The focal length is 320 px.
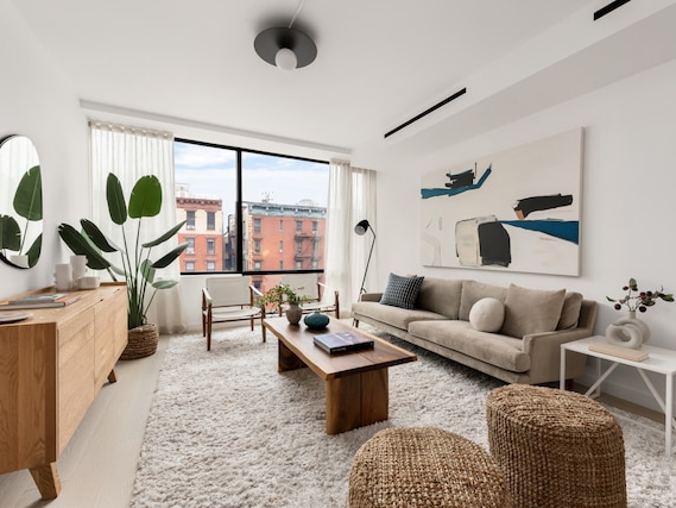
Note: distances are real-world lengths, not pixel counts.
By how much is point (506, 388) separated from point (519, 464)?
344mm

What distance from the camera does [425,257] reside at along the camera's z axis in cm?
441

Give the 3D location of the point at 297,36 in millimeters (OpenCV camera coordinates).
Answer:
(-295, -1571, 2329)

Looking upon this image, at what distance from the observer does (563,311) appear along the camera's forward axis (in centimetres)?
274

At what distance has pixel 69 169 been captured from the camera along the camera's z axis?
3.08 metres

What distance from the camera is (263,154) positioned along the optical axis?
4.91 metres

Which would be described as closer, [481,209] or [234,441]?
[234,441]

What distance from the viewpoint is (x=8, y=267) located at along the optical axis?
6.69 ft

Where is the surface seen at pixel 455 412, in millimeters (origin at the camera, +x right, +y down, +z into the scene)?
(812, 1096, 2266)

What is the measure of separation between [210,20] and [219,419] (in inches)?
107

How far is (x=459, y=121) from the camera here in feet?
10.9

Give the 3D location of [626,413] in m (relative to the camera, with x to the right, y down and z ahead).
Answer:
(2.01, 1.11, 2.31)

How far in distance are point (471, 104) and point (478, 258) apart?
5.34 ft

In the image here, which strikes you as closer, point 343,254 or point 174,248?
point 174,248

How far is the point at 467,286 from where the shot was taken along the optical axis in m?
3.65

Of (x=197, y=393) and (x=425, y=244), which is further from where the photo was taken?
(x=425, y=244)

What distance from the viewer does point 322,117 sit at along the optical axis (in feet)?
12.5

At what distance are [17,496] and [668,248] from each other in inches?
161

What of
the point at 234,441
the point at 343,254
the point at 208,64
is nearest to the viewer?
the point at 234,441

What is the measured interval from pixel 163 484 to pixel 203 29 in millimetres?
2841

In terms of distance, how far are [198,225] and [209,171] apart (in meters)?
0.79

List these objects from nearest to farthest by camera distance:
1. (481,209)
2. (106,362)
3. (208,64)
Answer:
(106,362) < (208,64) < (481,209)

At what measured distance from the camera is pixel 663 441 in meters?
1.97
